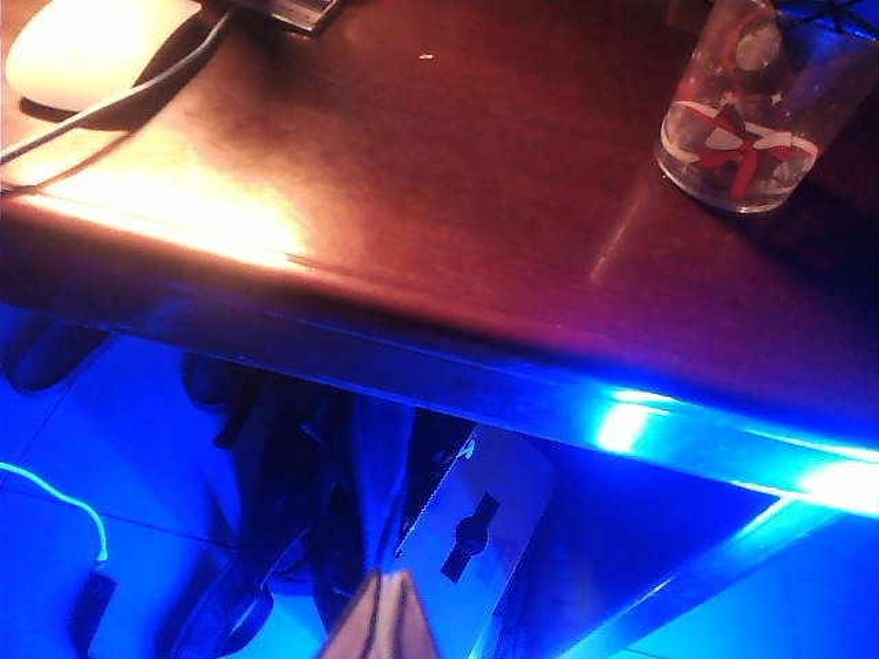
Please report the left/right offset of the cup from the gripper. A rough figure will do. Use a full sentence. In the left-right direction, the cup is displaced from the claw by 141mm right.
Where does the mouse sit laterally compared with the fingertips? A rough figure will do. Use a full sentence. With respect to the gripper tips, the lateral displacement of the mouse is 161mm left.
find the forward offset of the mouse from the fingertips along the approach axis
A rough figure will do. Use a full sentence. The gripper's remaining advance to be level with the mouse is 247mm.
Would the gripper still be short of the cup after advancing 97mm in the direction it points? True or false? True.
